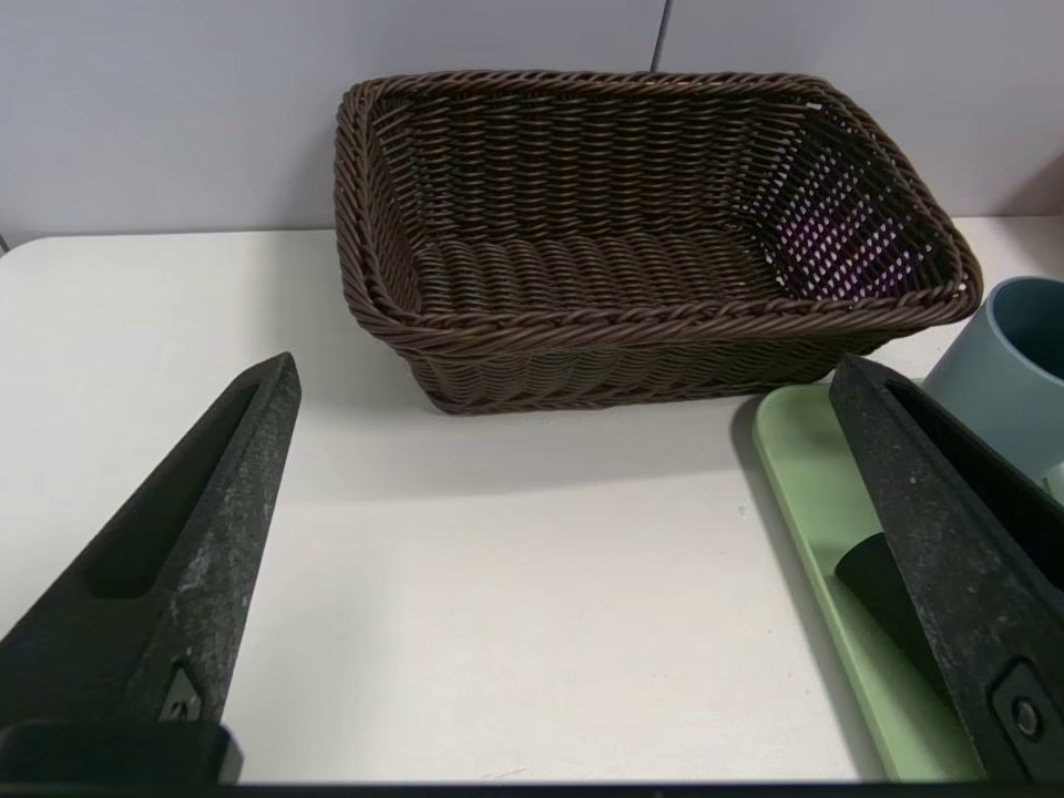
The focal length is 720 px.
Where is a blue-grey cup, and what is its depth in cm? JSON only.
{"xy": [1062, 334], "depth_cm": 32.8}
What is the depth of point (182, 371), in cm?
39.0
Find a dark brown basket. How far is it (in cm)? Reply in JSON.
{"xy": [627, 236], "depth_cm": 47.0}
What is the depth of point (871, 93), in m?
0.445
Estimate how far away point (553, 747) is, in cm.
28.3
